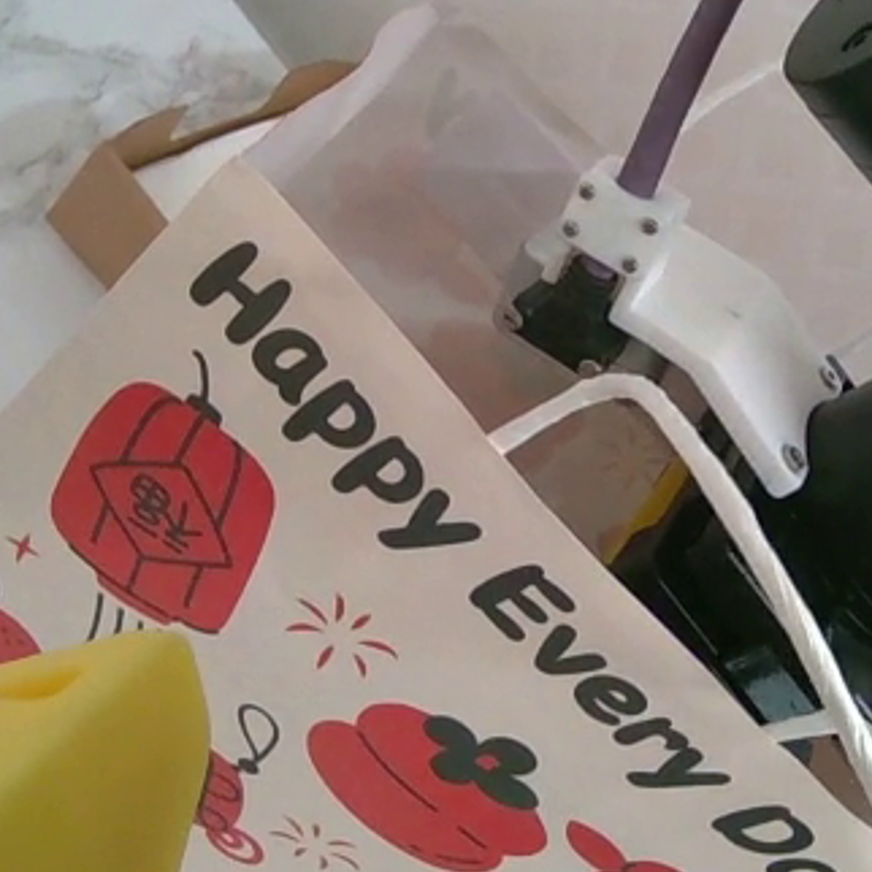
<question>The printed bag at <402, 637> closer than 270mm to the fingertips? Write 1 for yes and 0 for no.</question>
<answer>1</answer>
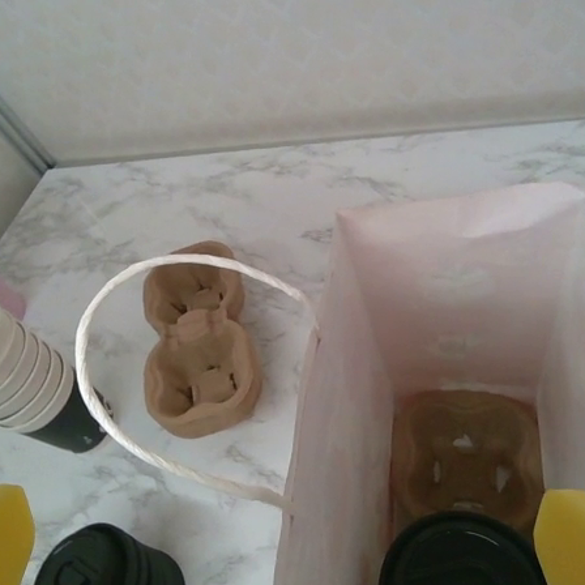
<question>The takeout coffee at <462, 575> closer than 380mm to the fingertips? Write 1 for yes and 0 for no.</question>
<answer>1</answer>
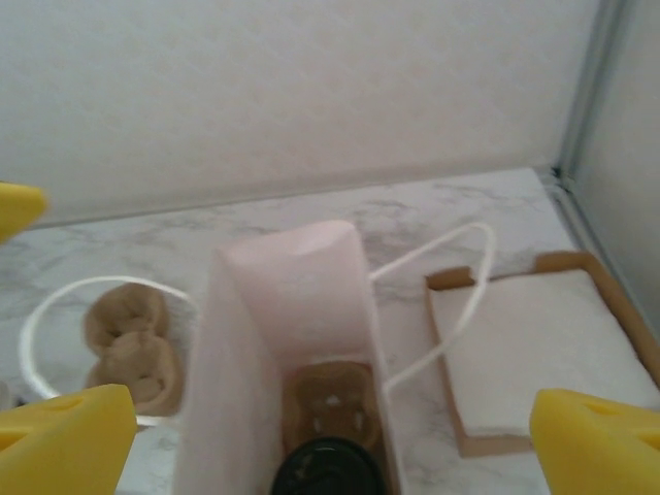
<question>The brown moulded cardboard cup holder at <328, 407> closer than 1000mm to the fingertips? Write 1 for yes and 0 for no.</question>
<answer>1</answer>
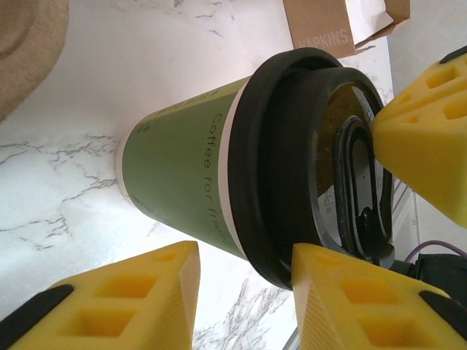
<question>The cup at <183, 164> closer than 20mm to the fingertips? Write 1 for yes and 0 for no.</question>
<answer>0</answer>
